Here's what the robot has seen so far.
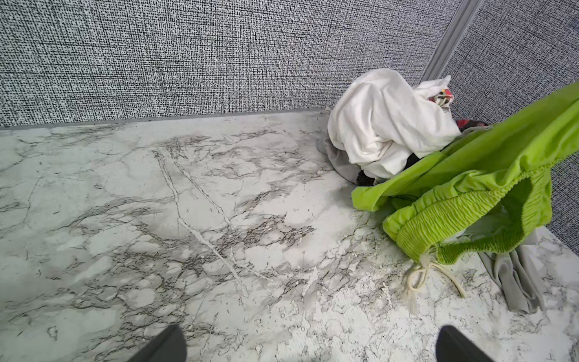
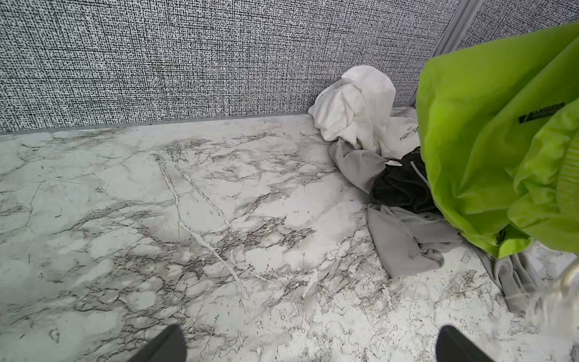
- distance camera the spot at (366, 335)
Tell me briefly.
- Depth: 34.7 cm.
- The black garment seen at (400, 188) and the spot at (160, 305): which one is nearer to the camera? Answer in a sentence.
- It's the spot at (160, 305).
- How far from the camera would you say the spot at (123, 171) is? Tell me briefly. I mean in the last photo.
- Looks like 45.2 cm.
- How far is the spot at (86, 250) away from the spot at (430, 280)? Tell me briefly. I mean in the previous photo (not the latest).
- roughly 50.4 cm
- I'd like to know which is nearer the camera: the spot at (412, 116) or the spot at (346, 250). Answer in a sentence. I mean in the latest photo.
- The spot at (346, 250) is in front.
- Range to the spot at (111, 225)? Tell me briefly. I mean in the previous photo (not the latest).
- Somewhere near 38.0 cm.
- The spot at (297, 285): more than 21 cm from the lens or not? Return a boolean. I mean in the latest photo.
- True
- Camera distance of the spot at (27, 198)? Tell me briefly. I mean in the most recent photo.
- 39.2 cm from the camera.
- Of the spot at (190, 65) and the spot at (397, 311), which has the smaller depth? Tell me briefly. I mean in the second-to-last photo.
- Should be the spot at (397, 311).
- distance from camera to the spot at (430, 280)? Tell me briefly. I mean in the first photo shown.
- Around 42.2 cm.
